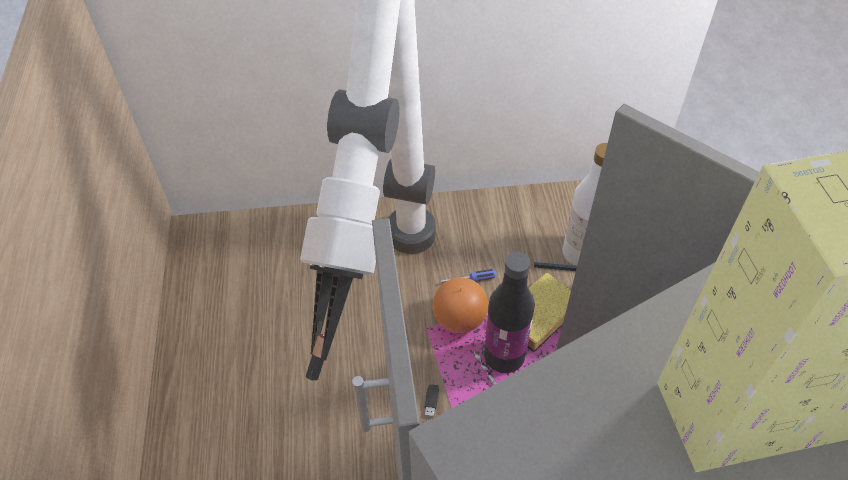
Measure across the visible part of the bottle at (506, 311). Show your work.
Actual size ≈ 5.7 cm
Edges: (488, 309), (532, 314)
Size in pixels = sqrt((532 - 488)^2 + (314 - 309)^2) = 44 px
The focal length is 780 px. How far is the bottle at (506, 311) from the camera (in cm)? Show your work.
Distance from the camera = focal length * actual size / size in pixels = 780 * 5.7 / 44 = 101.0 cm
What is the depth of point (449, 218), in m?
1.290
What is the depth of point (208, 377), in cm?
111.6
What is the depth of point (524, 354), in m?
1.097
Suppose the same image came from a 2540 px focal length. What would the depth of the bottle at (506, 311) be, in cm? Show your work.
Distance from the camera = focal length * actual size / size in pixels = 2540 * 5.7 / 44 = 329.0 cm
